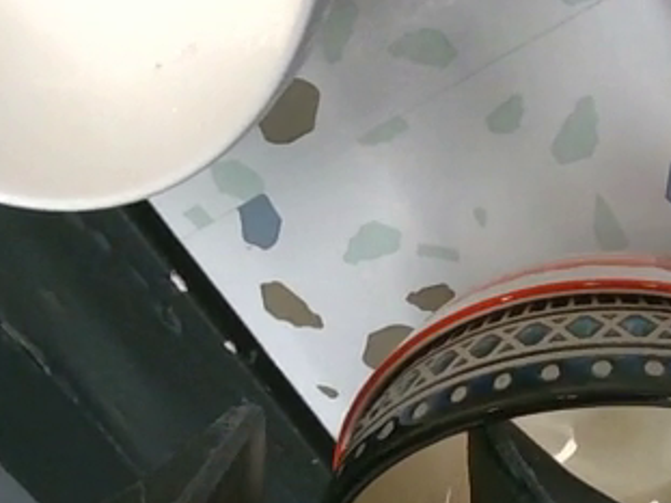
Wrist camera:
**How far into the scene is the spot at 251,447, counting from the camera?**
129 millimeters.

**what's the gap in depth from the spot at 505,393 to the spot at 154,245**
109 millimeters.

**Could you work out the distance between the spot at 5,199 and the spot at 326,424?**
126 millimeters.

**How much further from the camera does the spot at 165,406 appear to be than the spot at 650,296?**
123 millimeters.

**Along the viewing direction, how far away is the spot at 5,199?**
155 millimeters.

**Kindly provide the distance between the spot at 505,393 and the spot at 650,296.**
32 millimeters.

